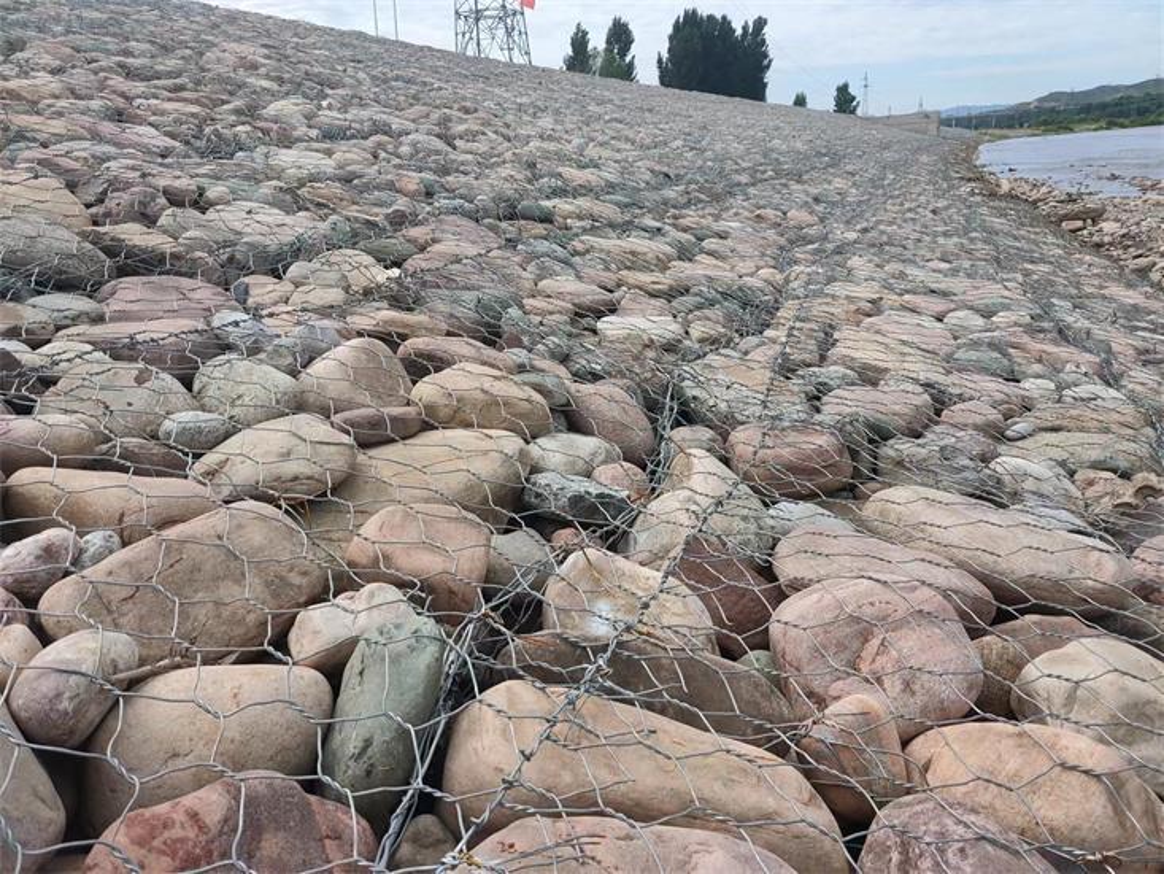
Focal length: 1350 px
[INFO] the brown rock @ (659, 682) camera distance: 4.8 ft.
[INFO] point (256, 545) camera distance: 4.9 ft.
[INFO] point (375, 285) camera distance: 5.5 ft.
